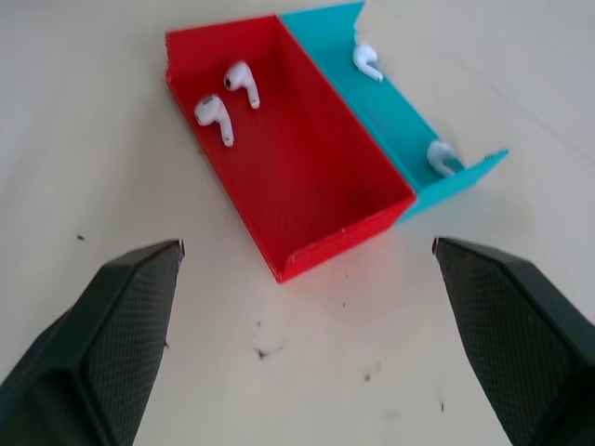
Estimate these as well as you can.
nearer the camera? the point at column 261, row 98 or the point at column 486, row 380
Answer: point at column 486, row 380
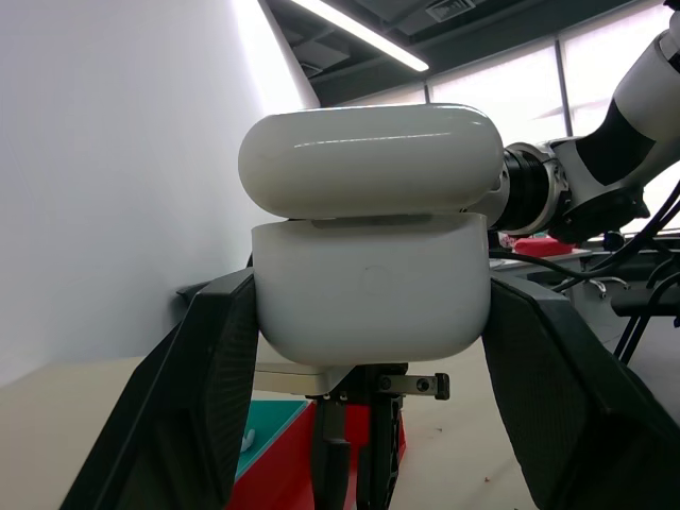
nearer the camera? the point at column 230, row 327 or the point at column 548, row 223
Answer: point at column 230, row 327
